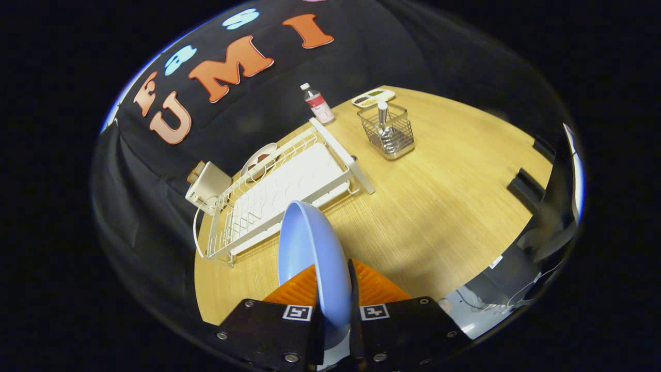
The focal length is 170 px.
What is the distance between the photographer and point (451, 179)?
0.231 meters

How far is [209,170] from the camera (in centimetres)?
53.3

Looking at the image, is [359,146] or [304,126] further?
[304,126]

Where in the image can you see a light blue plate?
(310, 248)

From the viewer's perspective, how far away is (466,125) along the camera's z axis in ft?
0.941

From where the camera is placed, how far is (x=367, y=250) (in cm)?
22.7

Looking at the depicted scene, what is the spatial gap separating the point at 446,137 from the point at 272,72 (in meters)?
0.716

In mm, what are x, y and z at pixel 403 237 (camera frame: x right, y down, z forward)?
(96, 72, 215)

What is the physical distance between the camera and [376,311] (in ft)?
0.192

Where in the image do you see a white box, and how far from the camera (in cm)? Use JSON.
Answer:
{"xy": [207, 187], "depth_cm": 48.1}

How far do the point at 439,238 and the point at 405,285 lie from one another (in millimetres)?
83

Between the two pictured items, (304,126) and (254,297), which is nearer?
(254,297)

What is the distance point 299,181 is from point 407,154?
0.258 meters

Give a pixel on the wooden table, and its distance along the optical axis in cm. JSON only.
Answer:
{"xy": [444, 206], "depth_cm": 20.9}

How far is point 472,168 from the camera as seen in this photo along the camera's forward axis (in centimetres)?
21.9

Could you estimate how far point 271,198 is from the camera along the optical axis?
0.415 metres

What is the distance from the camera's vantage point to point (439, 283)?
14.6 centimetres

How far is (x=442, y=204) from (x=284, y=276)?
10.42 inches

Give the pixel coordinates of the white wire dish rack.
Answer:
(279,196)

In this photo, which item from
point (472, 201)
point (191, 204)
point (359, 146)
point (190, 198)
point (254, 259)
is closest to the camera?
point (472, 201)

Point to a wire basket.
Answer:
(387, 132)

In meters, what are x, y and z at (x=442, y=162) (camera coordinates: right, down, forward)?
(0.199, -0.064, 0.260)

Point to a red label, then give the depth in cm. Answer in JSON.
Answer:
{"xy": [317, 103], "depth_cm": 47.7}
